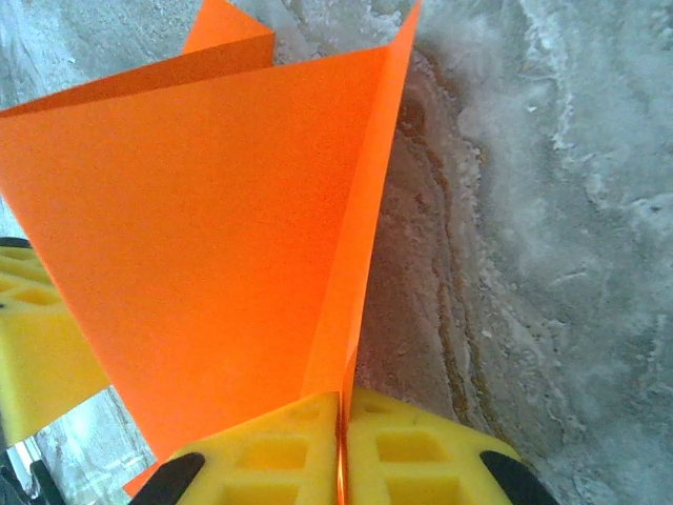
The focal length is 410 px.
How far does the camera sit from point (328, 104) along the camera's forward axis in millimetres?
92

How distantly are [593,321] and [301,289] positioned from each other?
0.064m

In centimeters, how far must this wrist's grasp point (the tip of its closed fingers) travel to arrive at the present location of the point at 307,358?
2.1

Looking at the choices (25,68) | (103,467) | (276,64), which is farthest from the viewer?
(103,467)

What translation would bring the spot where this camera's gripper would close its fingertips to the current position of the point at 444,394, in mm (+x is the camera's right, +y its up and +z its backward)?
(23, 3, -1)

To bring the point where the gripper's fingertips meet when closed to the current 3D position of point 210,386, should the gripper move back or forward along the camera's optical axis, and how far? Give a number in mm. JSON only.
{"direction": "forward", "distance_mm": 22}

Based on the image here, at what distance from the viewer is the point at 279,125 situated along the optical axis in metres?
0.094

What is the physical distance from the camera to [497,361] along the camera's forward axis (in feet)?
0.278

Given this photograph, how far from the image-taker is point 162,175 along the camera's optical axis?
0.096 meters

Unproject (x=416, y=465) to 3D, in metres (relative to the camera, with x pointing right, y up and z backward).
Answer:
(0.012, -0.031, -0.060)

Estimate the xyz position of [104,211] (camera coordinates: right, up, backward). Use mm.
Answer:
(-56, 10, -97)

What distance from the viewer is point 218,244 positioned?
0.102 metres

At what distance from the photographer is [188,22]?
13.7 centimetres

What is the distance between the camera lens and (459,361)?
9.1cm

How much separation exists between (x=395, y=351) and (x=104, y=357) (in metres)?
0.079

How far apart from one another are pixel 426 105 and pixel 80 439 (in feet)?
1.154

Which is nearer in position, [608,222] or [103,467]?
[608,222]

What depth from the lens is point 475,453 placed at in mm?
62

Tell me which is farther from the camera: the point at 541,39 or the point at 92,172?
the point at 92,172

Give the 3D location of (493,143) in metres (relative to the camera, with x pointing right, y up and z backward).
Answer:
(0.030, 0.021, -0.079)

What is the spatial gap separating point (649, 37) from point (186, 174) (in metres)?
0.091

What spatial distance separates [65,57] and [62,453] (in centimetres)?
32.6

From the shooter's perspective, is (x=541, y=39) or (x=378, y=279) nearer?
(x=541, y=39)

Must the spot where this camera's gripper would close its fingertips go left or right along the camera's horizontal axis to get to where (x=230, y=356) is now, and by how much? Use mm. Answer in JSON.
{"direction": "left", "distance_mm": 30}

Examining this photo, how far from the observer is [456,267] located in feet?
0.287

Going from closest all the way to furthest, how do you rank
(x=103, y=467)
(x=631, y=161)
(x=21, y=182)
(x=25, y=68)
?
(x=631, y=161) < (x=21, y=182) < (x=25, y=68) < (x=103, y=467)

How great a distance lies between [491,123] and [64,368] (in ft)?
0.388
